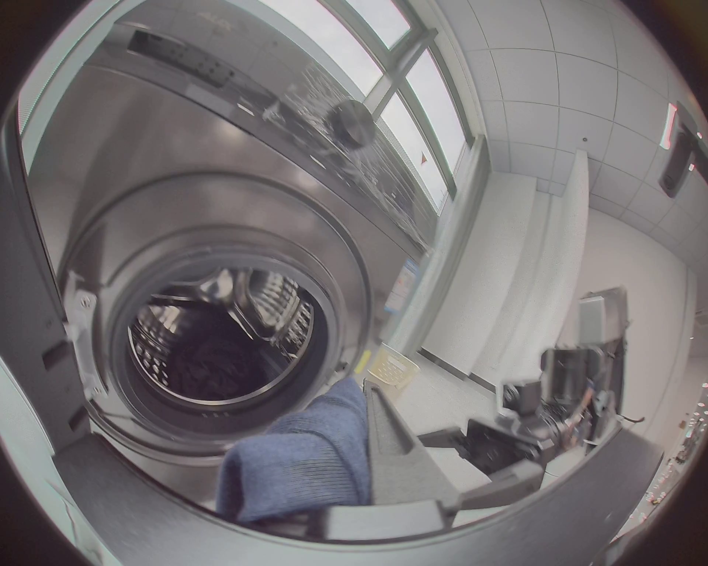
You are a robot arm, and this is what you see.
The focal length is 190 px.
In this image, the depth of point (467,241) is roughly 2.27 m.
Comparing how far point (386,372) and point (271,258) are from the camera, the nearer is point (271,258).
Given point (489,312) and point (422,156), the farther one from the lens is point (489,312).
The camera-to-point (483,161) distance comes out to 1.92 m.
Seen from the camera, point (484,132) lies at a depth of 1.67 m.
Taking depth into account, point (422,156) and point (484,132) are 1.21 m apart.
